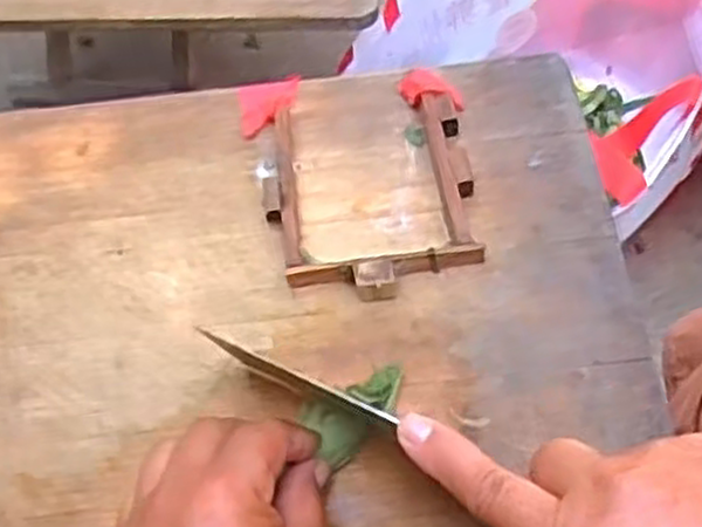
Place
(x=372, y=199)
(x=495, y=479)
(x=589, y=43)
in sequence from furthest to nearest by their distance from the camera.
(x=589, y=43) → (x=372, y=199) → (x=495, y=479)

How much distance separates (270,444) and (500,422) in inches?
5.21

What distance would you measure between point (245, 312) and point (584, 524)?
24.6cm

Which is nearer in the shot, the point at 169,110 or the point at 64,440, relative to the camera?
the point at 64,440

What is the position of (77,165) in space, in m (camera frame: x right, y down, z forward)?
(-0.168, -0.060, 0.550)

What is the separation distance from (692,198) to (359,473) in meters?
0.707

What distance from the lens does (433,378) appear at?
1.534 ft

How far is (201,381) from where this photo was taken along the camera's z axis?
0.477 metres

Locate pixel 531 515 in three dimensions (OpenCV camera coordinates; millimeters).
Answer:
(66, 92, 324)

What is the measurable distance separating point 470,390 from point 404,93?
204 mm

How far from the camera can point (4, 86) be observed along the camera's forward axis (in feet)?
3.653

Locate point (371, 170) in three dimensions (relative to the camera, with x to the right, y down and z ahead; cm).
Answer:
(1.2, -5.6, 54.1)

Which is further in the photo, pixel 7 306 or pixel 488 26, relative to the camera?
pixel 488 26

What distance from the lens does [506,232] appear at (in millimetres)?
515

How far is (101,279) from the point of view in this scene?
51.0 centimetres

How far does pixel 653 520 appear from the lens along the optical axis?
0.302 metres

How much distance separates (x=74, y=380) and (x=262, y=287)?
113 millimetres

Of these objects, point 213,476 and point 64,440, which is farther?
point 64,440

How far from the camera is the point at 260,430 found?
0.389 m

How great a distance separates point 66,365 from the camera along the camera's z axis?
1.588ft

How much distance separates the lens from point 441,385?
46.5cm

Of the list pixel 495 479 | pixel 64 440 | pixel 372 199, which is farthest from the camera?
pixel 372 199

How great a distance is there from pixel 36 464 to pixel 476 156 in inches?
11.85
